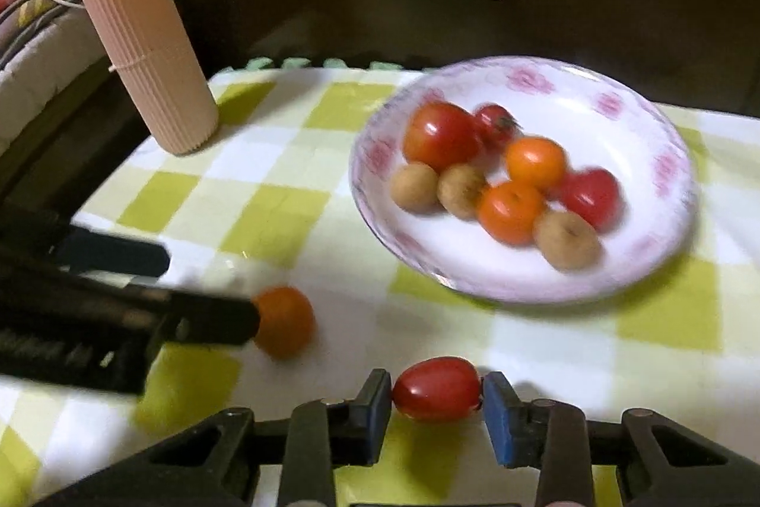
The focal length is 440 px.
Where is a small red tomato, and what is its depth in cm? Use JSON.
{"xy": [438, 387], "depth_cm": 13.7}
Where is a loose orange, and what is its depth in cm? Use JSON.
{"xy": [286, 320], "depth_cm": 19.1}
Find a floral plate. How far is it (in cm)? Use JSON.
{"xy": [661, 257], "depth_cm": 17.3}
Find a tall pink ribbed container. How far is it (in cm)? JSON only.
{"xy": [146, 39], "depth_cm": 21.5}
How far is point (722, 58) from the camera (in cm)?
22.4
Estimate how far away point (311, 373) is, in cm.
20.0
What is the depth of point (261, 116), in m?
0.317
